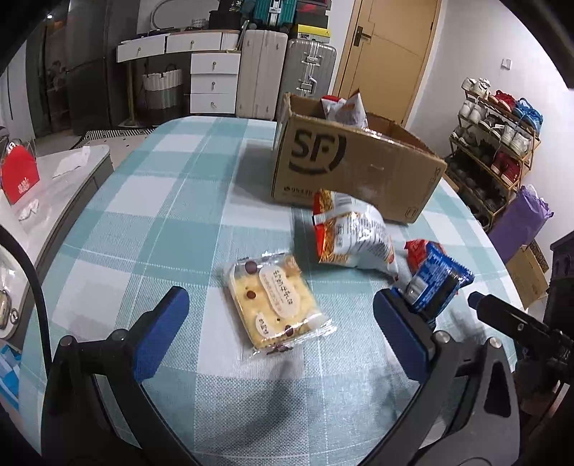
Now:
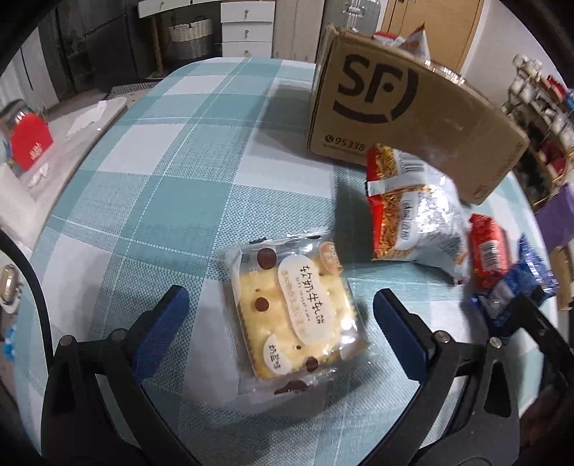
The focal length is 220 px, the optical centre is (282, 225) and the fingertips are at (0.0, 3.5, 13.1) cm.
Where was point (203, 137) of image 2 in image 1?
[193, 189]
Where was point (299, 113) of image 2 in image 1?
[264, 168]
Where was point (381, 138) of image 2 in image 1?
[323, 185]
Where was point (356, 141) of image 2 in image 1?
[305, 189]
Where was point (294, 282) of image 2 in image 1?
[270, 280]
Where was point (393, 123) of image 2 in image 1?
[331, 173]
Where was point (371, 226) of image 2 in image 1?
[316, 242]
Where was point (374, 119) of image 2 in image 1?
[317, 172]
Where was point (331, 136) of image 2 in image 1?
[288, 187]
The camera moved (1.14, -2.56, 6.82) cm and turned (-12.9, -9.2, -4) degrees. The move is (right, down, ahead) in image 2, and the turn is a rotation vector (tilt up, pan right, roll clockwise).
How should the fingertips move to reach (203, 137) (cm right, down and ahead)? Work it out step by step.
Same point in image 1: (193, 189)
Lens distortion: significant, but it mostly cancels in the depth
With the camera's turn undone = (193, 189) rotated by (12.9, 9.2, 4) degrees = (232, 133)
Shift in x = 232 − 203 = 29 px
Pixels from centre = 232 − 282 = -50 px
Depth = (focal length × move right − pixels from centre × move ahead) / shift = (220 × 1.14 − (-50) × 6.82) / 29 = (250.8 − (-341)) / 29 = 591.8 / 29 = 20.4 cm
Right of the camera ≈ -8.2 cm
Down from the camera ≈ -9.2 cm
Offset = (right, down, depth) − fingertips = (-8.2, -9.2, 20.4) − (0.0, 3.5, 13.1) = (-8.2, -12.7, 7.3) cm
Would closing now pinch that exact spot? no
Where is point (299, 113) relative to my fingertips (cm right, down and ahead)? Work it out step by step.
Same point in image 1: (264, 168)
Lens distortion: small
With the camera's turn undone = (264, 168) rotated by (12.9, 9.2, 4) degrees = (306, 111)
Shift in x = 306 − 299 = 7 px, too small to triangulate
Estimated depth ≈ 23.3 cm
Right of the camera ≈ 2.0 cm
Down from the camera ≈ -13.2 cm
Offset = (right, down, depth) − fingertips = (2.0, -13.2, 23.3) − (0.0, 3.5, 13.1) = (2.0, -16.7, 10.2) cm
Would closing now pinch that exact spot? no
